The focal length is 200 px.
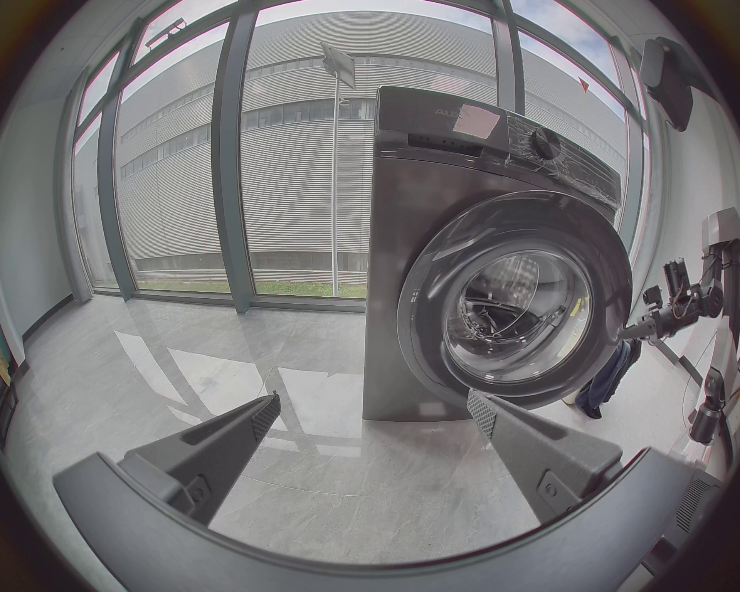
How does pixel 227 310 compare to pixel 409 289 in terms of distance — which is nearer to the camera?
pixel 409 289

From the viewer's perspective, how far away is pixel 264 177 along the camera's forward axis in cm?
91.6

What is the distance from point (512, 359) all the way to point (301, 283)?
1128mm

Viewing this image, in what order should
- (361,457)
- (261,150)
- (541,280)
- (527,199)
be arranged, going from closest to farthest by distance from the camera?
(527,199) < (541,280) < (361,457) < (261,150)

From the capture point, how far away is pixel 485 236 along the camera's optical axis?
0.953 feet

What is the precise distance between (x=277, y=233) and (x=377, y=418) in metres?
1.047

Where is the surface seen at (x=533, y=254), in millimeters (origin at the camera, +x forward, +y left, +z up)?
(322, -321, 79)

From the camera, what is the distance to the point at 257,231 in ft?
3.464

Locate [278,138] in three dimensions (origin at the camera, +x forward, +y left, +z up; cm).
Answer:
(82.3, 46.9, 81.5)

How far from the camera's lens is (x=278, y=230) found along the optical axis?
105.5cm

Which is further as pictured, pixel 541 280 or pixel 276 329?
pixel 276 329

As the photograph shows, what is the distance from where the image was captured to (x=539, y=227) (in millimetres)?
271

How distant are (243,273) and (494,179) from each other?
4.196ft

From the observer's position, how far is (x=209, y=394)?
60.9 centimetres

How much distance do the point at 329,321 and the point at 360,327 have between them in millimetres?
185

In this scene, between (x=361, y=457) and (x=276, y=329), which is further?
(x=276, y=329)

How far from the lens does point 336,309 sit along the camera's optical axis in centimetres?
120.2

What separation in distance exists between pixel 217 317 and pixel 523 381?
1502mm

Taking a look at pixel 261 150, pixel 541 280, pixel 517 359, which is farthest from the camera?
pixel 261 150

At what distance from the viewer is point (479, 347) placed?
45.4 centimetres

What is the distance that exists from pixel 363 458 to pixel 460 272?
57.1cm

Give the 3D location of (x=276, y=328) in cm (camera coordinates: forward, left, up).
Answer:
(102.9, 50.5, -18.1)

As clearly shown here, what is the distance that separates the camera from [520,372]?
16.35 inches
